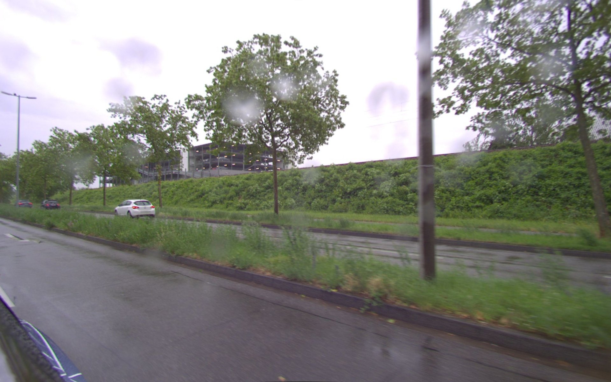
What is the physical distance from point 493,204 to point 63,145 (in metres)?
54.3

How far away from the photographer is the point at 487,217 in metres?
21.0

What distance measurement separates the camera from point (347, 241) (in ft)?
45.2

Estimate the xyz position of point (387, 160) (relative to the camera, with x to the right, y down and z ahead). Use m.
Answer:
(10.44, -3.45, 38.13)

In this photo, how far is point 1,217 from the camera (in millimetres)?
26303

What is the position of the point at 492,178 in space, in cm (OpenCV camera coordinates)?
(1504, -89, 2488)

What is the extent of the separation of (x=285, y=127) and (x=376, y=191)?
13886 millimetres

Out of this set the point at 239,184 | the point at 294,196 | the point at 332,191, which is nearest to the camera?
the point at 332,191

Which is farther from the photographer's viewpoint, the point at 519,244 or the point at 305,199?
the point at 305,199

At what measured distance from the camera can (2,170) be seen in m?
65.0

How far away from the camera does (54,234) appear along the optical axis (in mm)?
13657

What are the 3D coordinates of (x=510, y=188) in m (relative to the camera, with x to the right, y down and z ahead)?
(14.92, -0.11, 22.58)

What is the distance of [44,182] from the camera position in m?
59.0

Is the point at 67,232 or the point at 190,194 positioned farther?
the point at 190,194

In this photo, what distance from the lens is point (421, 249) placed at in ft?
38.9

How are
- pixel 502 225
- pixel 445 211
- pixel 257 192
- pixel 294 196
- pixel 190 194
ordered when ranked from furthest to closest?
pixel 190 194, pixel 257 192, pixel 294 196, pixel 445 211, pixel 502 225

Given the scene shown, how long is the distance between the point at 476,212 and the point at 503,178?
16.5 feet

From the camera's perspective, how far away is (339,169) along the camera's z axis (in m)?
38.1

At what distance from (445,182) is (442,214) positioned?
14.4 feet

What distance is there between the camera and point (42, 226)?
52.2 feet

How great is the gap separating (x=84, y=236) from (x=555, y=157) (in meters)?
30.4

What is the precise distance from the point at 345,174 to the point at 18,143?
30.8 metres

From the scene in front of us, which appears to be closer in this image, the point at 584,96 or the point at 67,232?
the point at 584,96
